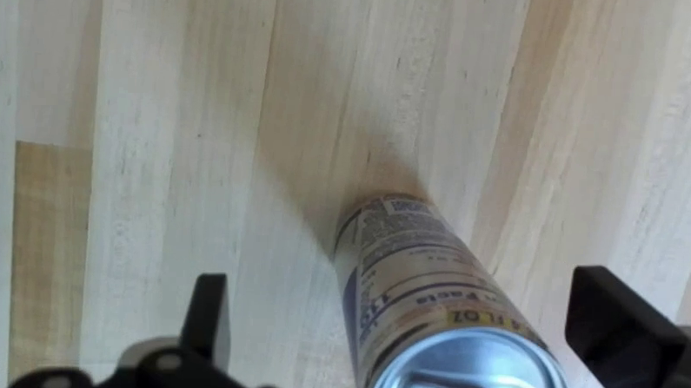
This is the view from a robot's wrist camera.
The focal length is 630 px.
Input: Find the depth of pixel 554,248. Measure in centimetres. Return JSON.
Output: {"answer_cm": 29.6}
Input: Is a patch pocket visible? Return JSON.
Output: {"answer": false}
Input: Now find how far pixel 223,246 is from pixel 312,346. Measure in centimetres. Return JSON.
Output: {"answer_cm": 6.5}
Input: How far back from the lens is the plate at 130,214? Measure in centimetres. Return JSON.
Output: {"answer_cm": null}
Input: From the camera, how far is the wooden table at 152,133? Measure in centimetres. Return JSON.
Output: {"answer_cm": 26.9}
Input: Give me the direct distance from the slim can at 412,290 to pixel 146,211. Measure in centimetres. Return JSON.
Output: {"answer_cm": 14.3}
